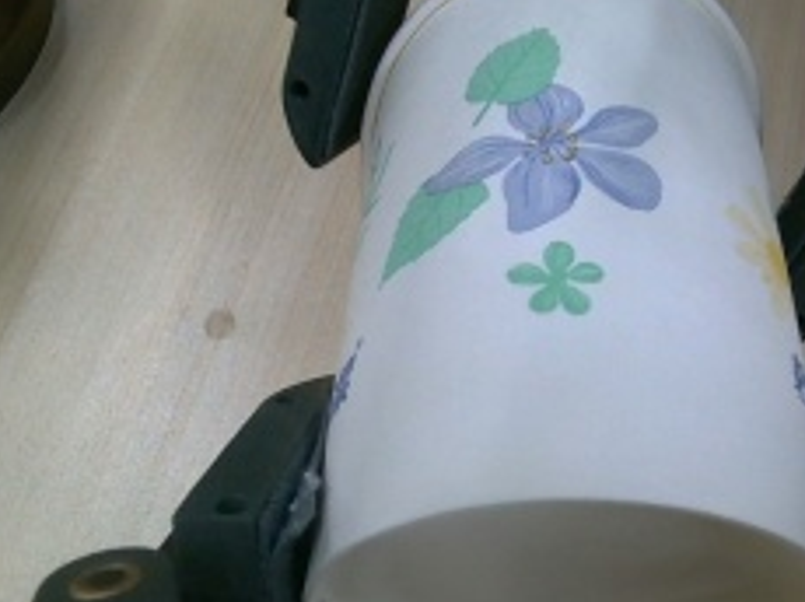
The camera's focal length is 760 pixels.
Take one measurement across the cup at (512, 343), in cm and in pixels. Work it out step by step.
True size ≈ 4.3 cm
Opposite edges: (348, 343), (796, 343)
Size in pixels = 796 − 348 = 448 px
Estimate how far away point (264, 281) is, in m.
0.163
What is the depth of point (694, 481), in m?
0.057
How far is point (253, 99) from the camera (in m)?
0.176
